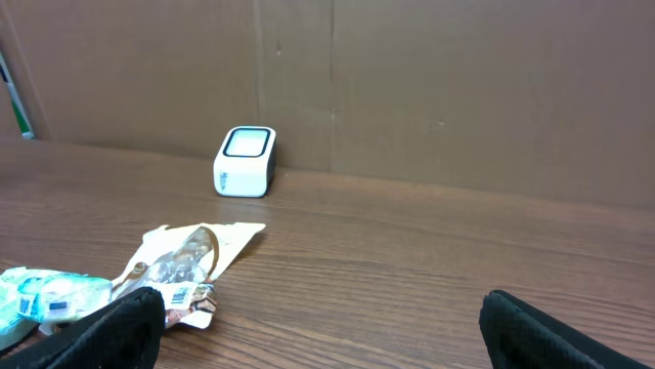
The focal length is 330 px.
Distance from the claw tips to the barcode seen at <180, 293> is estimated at 10 inches.
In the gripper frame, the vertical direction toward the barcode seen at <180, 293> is down.
